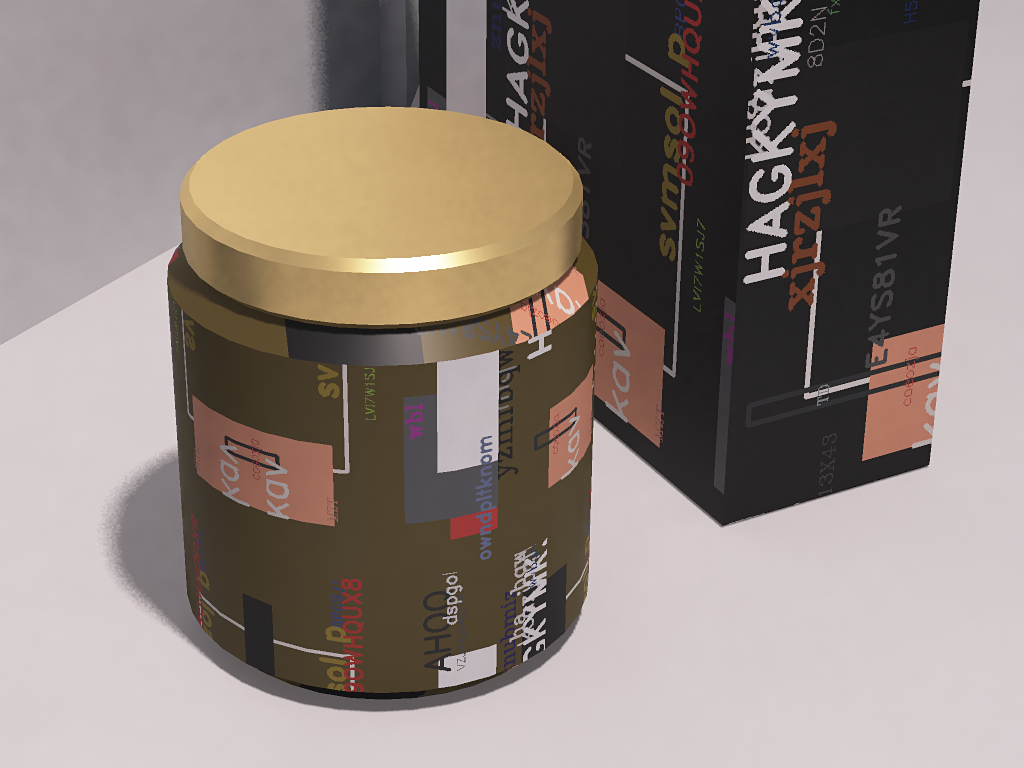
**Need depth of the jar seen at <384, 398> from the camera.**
45.7 cm

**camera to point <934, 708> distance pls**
49.8 cm

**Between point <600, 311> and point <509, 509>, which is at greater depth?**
point <600, 311>

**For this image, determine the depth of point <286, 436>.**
46.5 cm

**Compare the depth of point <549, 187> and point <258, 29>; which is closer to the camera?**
point <549, 187>

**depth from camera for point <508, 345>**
46.2 cm

